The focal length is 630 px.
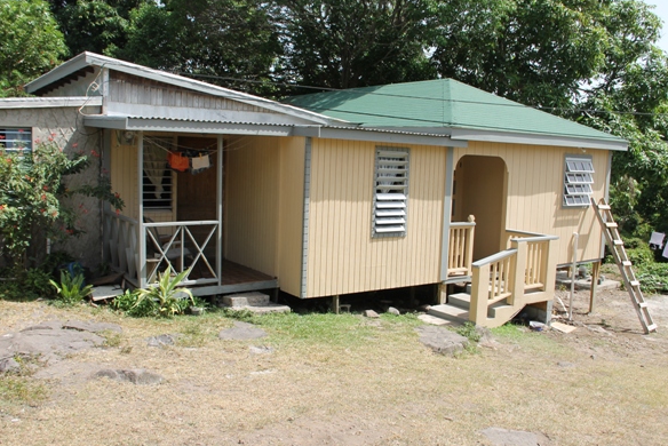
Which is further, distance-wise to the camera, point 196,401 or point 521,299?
point 521,299

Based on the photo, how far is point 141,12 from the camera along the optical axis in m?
20.2

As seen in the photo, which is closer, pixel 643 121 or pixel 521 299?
pixel 521 299

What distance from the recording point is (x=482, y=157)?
12796 millimetres

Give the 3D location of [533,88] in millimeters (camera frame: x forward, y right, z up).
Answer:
(19152, 6101, 4107)

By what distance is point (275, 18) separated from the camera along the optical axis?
1922cm

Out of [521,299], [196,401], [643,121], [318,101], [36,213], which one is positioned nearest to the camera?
[196,401]

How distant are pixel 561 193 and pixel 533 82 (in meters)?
8.37

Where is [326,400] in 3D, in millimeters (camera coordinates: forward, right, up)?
(6115, -73, -1745)

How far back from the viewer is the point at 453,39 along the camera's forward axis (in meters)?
19.1

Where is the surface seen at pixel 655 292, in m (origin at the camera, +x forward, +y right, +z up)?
(15.41, 7.95, -1.71)

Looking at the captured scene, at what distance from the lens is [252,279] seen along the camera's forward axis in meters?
9.91

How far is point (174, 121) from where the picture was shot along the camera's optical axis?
330 inches

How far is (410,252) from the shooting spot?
1050cm

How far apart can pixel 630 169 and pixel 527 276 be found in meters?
9.23

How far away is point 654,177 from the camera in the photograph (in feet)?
60.1

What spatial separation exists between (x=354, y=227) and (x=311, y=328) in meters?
1.88

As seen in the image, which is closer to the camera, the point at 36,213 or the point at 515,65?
the point at 36,213

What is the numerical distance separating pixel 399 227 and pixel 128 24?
1514 cm

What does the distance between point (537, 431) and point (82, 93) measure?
8.48 metres

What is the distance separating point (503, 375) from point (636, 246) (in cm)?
1563

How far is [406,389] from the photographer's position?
22.0 ft

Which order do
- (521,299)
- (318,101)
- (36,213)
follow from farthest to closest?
(318,101) → (521,299) → (36,213)
